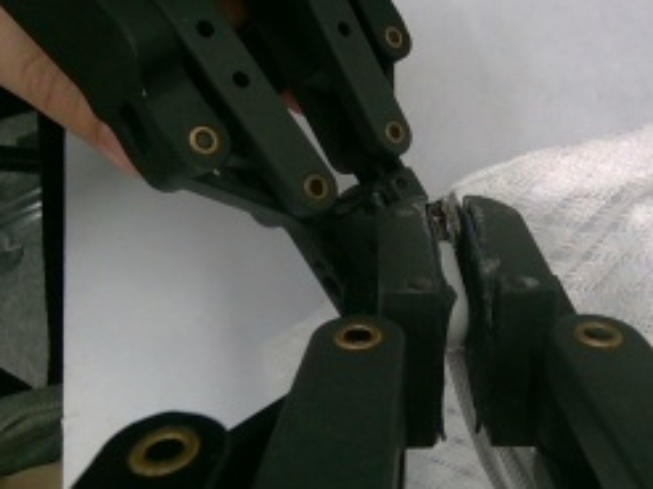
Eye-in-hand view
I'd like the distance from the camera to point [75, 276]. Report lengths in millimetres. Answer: Around 229 millimetres.
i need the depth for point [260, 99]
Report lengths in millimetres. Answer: Around 112 millimetres.
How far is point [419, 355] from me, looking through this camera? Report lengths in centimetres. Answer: Around 7.8 centimetres.
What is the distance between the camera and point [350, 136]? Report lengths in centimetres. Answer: Around 13.7 centimetres.
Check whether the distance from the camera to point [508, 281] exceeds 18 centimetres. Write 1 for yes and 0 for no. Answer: 0
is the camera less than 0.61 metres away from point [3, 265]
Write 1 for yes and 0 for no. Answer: 0
